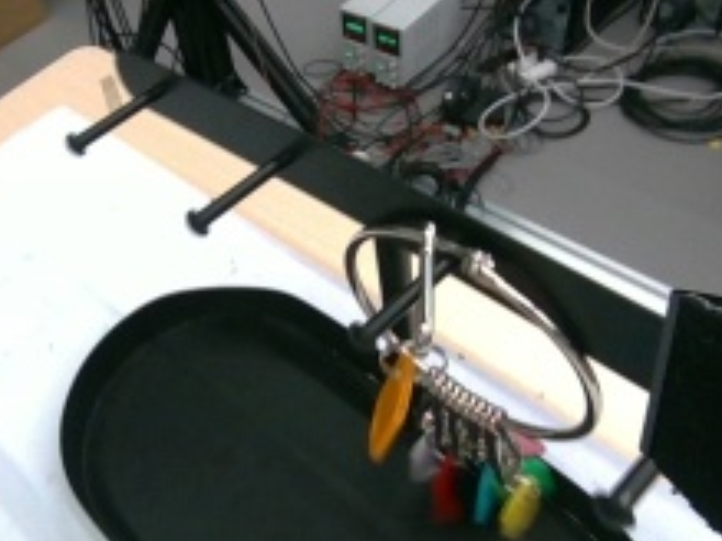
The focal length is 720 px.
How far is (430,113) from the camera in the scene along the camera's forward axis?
1.54 metres

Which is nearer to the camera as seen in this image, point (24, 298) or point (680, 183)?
point (24, 298)

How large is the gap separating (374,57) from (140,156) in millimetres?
1128

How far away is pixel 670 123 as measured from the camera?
1.45 m

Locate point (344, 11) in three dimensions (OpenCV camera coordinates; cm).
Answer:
(-4.0, -54.6, 154.5)

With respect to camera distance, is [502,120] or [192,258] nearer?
[192,258]

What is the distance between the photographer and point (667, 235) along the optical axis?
1.30 metres

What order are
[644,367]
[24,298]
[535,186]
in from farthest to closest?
[535,186], [24,298], [644,367]

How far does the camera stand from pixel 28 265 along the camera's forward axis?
457mm

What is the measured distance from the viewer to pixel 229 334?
0.41 meters

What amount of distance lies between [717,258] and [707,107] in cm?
35.8

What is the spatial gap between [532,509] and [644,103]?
1323 mm

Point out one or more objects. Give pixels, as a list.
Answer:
- key ring (466, 334)

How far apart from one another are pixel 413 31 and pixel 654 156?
511 millimetres

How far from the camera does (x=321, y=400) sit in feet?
1.24

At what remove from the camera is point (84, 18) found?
6.315 feet

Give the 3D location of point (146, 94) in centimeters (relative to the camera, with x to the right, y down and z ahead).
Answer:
(-7.9, -6.5, 25.6)

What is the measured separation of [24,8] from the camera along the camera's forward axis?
1.87m
